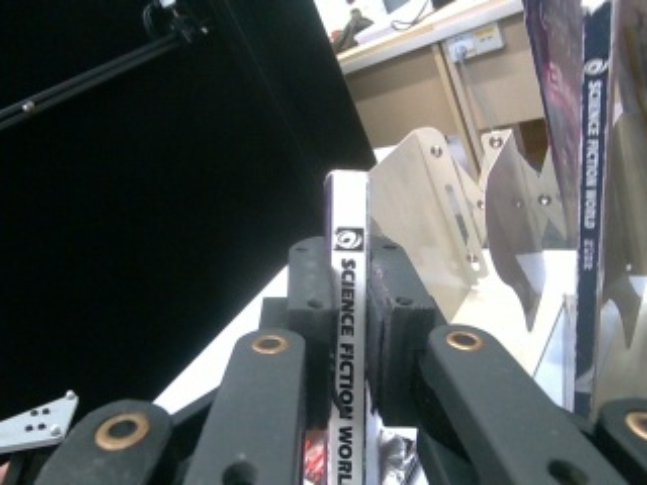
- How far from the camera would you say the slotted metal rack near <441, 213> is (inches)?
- 15.8 inches
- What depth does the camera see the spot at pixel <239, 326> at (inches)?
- 21.9 inches
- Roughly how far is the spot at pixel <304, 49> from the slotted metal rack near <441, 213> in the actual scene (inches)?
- 45.6 inches
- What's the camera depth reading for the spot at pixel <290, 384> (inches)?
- 2.4 inches
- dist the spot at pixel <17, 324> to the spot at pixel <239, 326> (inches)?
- 31.1 inches
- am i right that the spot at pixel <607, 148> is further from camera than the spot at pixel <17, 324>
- no
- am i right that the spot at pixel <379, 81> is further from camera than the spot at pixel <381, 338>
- yes
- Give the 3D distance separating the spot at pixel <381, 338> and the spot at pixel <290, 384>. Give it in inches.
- 1.0 inches
